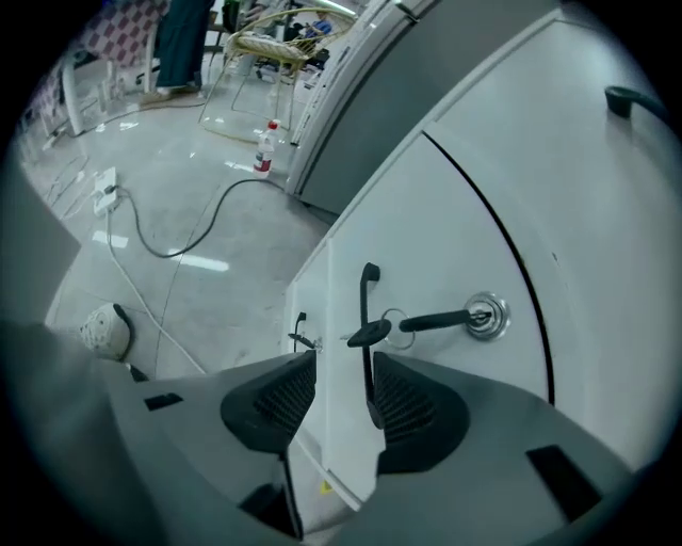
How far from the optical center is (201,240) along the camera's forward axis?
36.7 centimetres

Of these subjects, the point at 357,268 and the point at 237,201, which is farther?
the point at 237,201

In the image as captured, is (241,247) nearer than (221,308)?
No

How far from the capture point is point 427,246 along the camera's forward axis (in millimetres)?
97

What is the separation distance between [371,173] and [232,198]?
48.5 cm

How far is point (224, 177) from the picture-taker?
46.9cm

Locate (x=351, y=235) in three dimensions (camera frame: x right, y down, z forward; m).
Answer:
(0.007, -0.039, 0.158)

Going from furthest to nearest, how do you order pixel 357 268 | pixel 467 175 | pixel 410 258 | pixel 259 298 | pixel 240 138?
pixel 240 138 > pixel 259 298 > pixel 357 268 > pixel 410 258 > pixel 467 175

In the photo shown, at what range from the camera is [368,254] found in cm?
13.5

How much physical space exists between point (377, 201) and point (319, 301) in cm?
13.6

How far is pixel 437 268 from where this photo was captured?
0.296 feet

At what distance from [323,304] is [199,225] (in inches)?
18.98

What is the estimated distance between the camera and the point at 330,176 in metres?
0.49

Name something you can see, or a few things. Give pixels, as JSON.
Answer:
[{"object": "key", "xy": [439, 319]}, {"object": "lock", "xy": [489, 317]}]

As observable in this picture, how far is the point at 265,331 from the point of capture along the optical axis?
0.38 meters

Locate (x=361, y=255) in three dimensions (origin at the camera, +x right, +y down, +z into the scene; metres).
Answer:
(0.016, -0.017, 0.140)

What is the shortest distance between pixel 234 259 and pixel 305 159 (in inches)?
14.29

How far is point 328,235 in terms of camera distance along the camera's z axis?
0.774 feet
